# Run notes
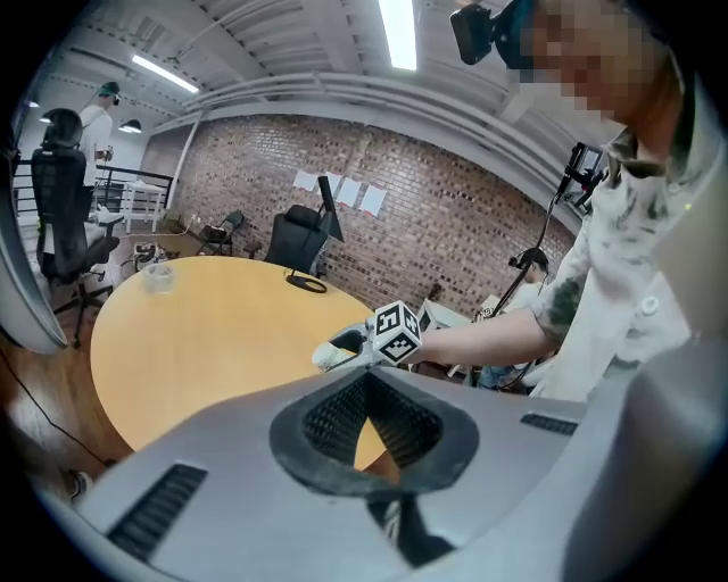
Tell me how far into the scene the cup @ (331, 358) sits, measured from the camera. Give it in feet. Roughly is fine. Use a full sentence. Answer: The distance between the camera and the cup @ (331, 358) comes out to 1 foot.
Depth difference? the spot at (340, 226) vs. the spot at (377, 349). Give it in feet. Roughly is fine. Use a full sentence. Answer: The depth gap between the spot at (377, 349) and the farther spot at (340, 226) is 5 feet.
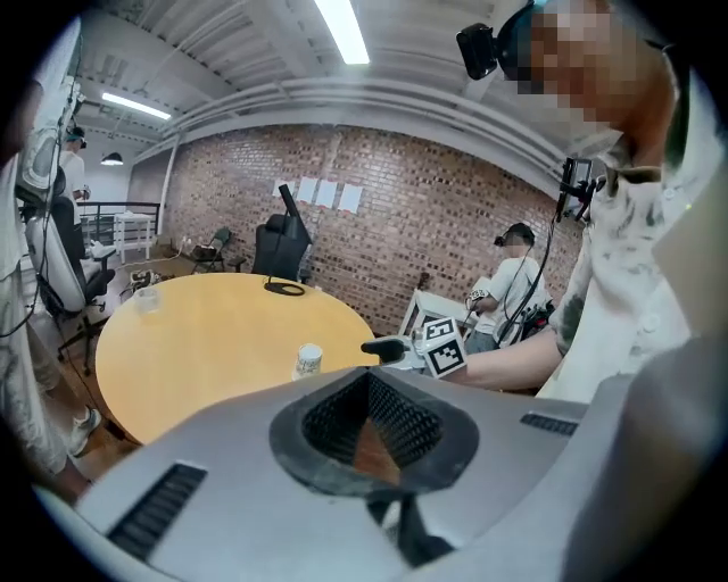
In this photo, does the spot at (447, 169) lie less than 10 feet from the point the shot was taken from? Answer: Yep.
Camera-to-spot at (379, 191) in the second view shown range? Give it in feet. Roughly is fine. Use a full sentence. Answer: The range from the camera to the spot at (379, 191) in the second view shown is 5 feet.
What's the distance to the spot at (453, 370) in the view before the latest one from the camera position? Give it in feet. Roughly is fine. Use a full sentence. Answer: Looking through the camera, the spot at (453, 370) in the view before the latest one is about 6 feet away.
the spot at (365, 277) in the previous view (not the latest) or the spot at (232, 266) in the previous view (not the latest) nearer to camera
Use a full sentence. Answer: When the spot at (365, 277) in the previous view (not the latest) and the spot at (232, 266) in the previous view (not the latest) are compared by distance to the camera, the closer is the spot at (232, 266) in the previous view (not the latest).
